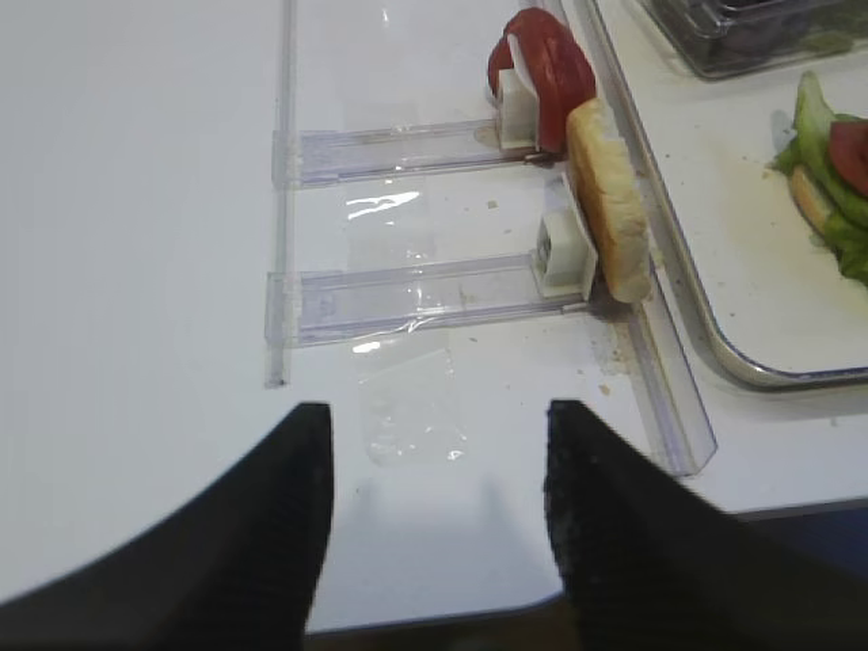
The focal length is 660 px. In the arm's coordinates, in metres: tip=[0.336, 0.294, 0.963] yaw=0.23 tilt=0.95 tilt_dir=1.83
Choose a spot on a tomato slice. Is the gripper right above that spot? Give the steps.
Tomato slice: pixel (848, 139)
Spot straight below the gripper: (453, 596)
Offset right in the image ≈ 0.196 m
Offset up in the image ≈ 0.196 m
Image right, in the arm's axes = (cos(yaw), sin(yaw)) = (cos(0.23), sin(0.23)) = (0.974, 0.228)
Image up, in the arm's axes = (-sin(yaw), cos(yaw)) = (-0.228, 0.974)
Move = offset right · image right + offset up · image up = 0.196 · (0.974, 0.228) + 0.196 · (-0.228, 0.974) = (0.146, 0.236) m
Target = tip + move = (0.336, 0.294) + (0.146, 0.236) = (0.482, 0.530) m
Distance to move = √(0.146² + 0.236²) = 0.278 m
Lined up (within 0.02 m)? 0.278 ≥ 0.02, so no
